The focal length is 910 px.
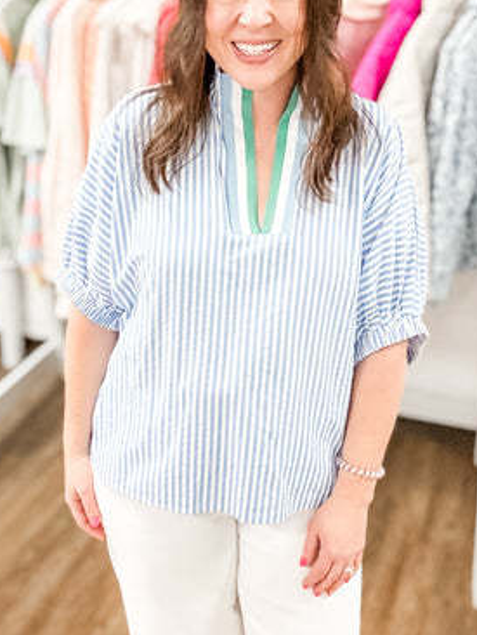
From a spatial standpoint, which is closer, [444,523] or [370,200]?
[370,200]

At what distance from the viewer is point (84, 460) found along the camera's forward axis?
1.14m

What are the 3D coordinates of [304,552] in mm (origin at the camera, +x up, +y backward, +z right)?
(-270, -1049, 76)

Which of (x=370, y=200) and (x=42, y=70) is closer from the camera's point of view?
(x=370, y=200)

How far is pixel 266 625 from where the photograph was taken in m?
1.09

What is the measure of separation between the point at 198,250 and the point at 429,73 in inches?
41.3

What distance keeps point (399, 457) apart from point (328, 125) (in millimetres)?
1758

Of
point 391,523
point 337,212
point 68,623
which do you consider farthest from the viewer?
point 391,523

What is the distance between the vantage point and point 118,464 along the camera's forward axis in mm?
1047

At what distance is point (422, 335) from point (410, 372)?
166 cm

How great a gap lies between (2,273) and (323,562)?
216 centimetres

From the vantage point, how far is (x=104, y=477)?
1076 mm

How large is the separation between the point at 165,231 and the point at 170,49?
0.64ft

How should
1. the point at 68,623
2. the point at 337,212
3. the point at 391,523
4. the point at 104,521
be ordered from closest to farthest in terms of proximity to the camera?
the point at 337,212
the point at 104,521
the point at 68,623
the point at 391,523

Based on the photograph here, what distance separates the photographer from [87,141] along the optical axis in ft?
6.59

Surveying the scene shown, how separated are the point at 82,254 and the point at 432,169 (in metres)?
1.00

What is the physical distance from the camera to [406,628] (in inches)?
75.8

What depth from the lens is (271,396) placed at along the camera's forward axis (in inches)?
38.5

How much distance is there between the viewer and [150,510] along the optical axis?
3.43 ft

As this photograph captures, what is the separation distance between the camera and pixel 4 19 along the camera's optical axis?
1966mm

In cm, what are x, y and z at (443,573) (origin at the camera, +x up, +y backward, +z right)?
(-59, -210, 47)

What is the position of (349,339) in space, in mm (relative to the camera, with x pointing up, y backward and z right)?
(-24, -990, 120)

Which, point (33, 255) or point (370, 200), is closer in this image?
point (370, 200)
